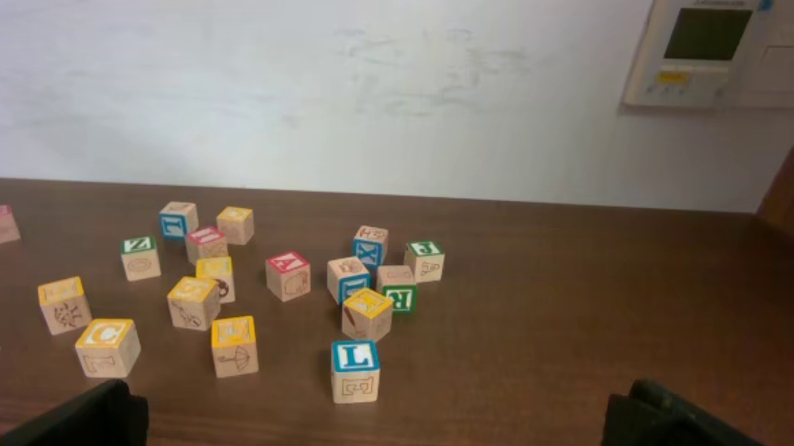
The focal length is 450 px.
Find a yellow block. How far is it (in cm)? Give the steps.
Position in the image: (233, 333)
Edge pixels: (211, 334), (253, 329)
Apparent span = sqrt((253 - 211)^2 + (334 - 329)^2) = 42 px
Actual span: about 3.0 cm
Depth = focal length * actual span / apparent span = 450 * 3.0 / 42 = 32.1 cm
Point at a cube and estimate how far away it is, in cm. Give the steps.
Position in the image: (353, 353)
Edge pixels: (355, 341), (355, 402)
Apparent span = 402 - 341 = 61 px
Actual span: about 4.2 cm
Depth = focal length * actual span / apparent span = 450 * 4.2 / 61 = 31.0 cm
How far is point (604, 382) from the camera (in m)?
0.336
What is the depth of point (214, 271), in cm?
39.9
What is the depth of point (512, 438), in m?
0.290
